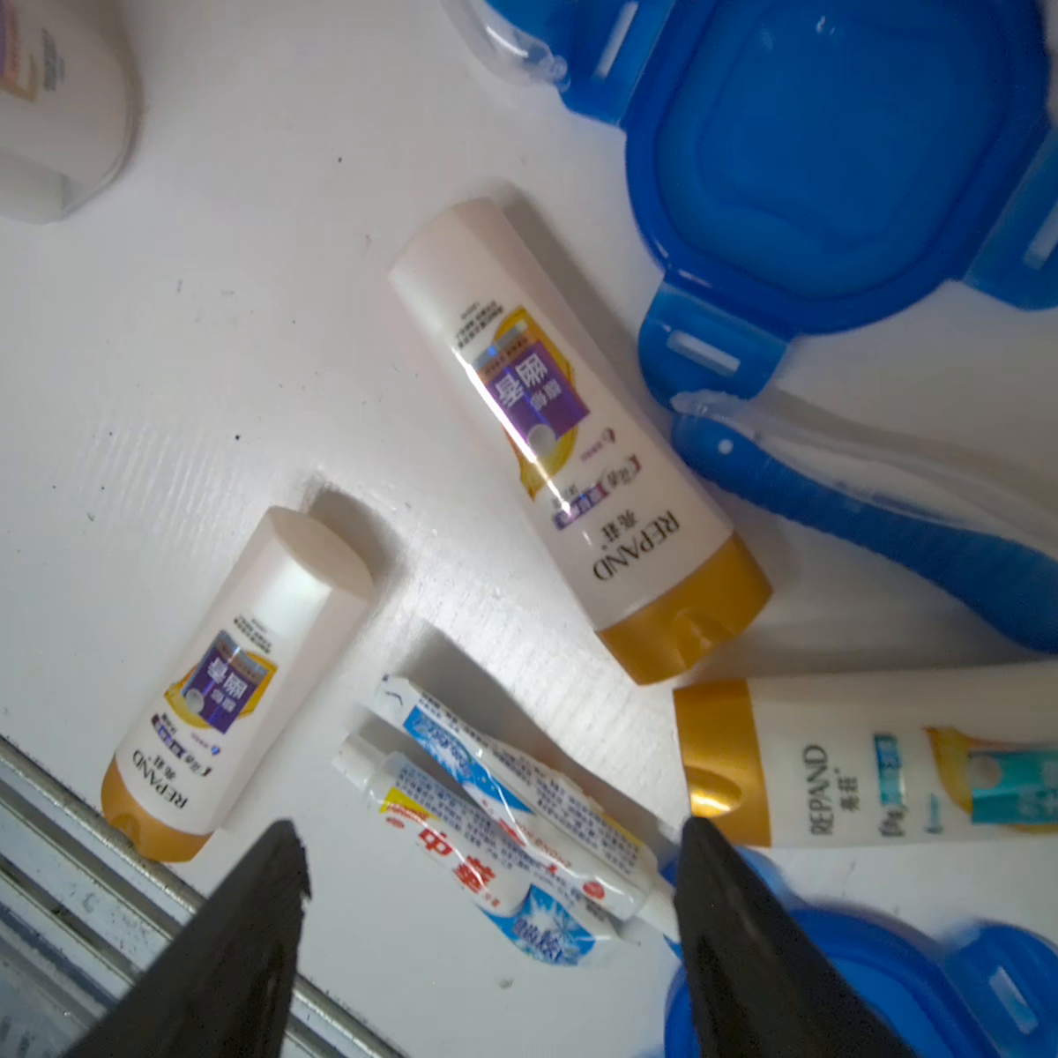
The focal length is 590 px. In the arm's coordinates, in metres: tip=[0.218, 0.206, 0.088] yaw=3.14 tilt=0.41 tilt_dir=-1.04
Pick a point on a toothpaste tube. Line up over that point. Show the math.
Toothpaste tube: at (539, 806)
Where the gripper would land: (544, 667)
Gap right in the picture ~ 0.001 m
Gap up in the picture ~ -0.035 m
Picture right, in the arm's axes = (cos(yaw), sin(yaw)) = (cos(3.14), sin(3.14)) = (-1.000, 0.002)
Picture up, in the arm's axes = (-sin(yaw), cos(yaw)) = (-0.002, -1.000)
Move = gap right * picture right + gap up * picture up = 0.001 * (-1.000, 0.002) + (-0.035) * (-0.002, -1.000) = (-0.001, 0.035) m
Target = tip + move = (0.218, 0.206) + (-0.001, 0.035) = (0.217, 0.241) m
Distance to move = sqrt((-0.001)**2 + 0.035**2) = 0.035 m
Lined up already (within 0.02 m)? 0.035 >= 0.02, so no
